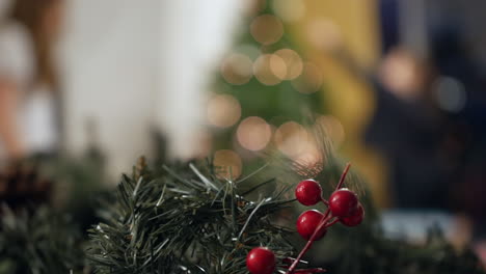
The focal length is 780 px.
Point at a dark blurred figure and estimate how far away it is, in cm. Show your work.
Position in the image: (408, 131)
Opposite edges: (396, 48), (423, 206)
Size in the image = √((423 - 396)² + (206 - 48)²) = 160 px
True size ≈ 85.0 cm
Depth = focal length × true size / size in the image = 780 × 85.0 / 160 = 414.4 cm
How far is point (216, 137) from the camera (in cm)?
433.4
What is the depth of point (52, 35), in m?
3.843
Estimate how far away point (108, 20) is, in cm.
453.5
